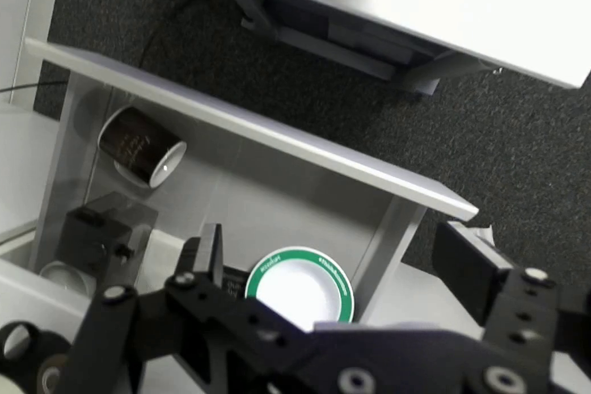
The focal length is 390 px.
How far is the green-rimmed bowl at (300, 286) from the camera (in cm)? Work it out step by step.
Real span ≈ 15.9 cm
Edge pixels: (260, 260), (353, 314)
Span in the image = sqrt((353 - 260)^2 + (314 - 260)^2) = 108 px
Depth = focal length * real span / span in the image = 390 * 15.9 / 108 = 57.4 cm
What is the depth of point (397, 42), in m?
0.84
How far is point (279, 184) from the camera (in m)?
0.61
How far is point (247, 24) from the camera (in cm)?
119.6
